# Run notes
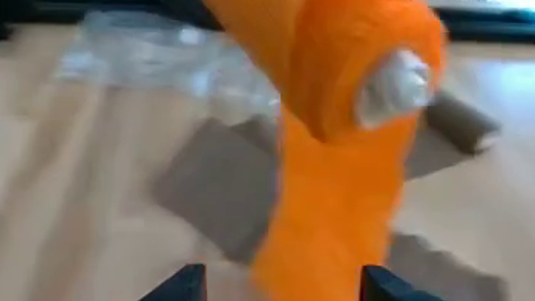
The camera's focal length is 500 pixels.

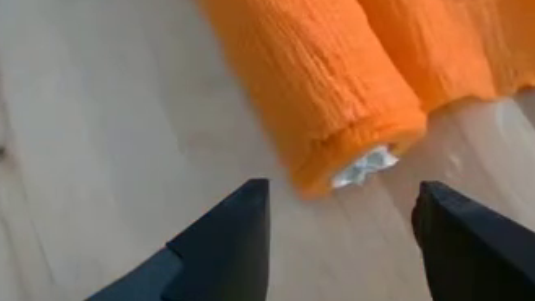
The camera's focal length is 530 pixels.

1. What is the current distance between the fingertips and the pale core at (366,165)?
0.9 in.
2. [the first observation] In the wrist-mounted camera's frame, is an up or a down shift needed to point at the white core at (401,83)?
Up.
